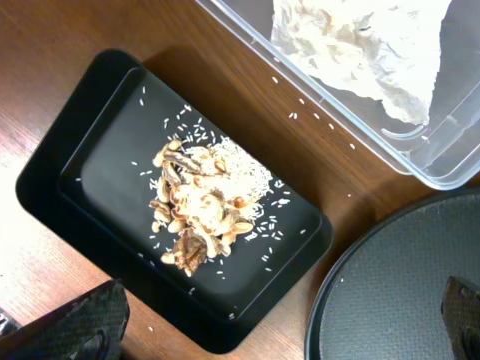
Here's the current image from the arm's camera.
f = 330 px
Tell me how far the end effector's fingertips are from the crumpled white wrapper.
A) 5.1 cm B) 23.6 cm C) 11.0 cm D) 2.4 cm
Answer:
B
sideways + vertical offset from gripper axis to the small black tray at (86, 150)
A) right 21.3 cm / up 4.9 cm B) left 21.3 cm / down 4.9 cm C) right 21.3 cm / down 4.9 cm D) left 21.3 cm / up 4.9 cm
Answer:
B
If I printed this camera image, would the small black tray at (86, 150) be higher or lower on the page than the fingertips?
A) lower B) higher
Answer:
B
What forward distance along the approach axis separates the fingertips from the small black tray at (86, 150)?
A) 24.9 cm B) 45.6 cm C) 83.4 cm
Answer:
A
